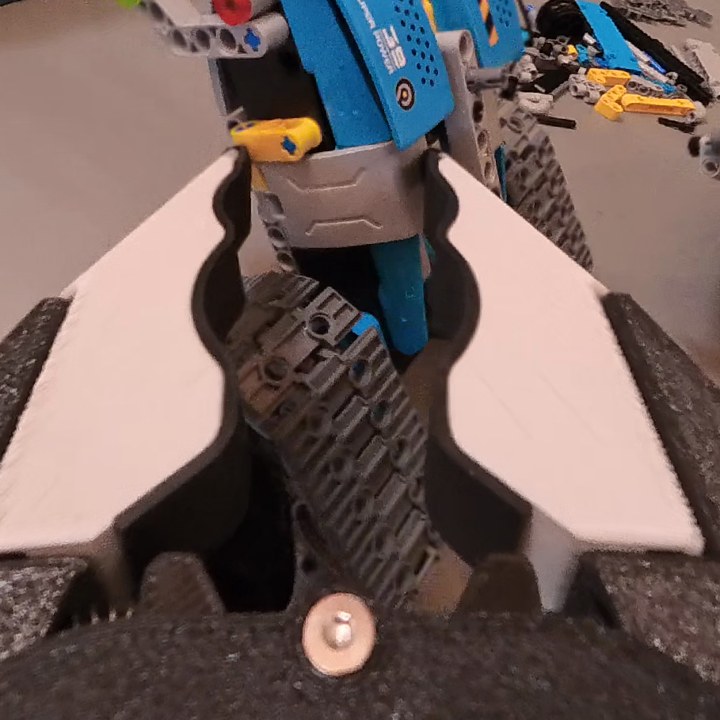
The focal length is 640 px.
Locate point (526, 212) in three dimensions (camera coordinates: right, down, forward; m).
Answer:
(0.052, -0.048, 0.195)

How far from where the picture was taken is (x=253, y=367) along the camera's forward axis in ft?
0.49

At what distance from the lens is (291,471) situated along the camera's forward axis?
147mm

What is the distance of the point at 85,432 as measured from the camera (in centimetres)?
7.6

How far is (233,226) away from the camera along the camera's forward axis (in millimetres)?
109

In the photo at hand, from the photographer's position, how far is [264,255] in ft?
0.85

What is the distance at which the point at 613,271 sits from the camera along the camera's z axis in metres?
0.31

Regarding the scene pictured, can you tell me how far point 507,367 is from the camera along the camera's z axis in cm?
8.4

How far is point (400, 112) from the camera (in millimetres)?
120

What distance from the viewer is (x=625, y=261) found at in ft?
1.03
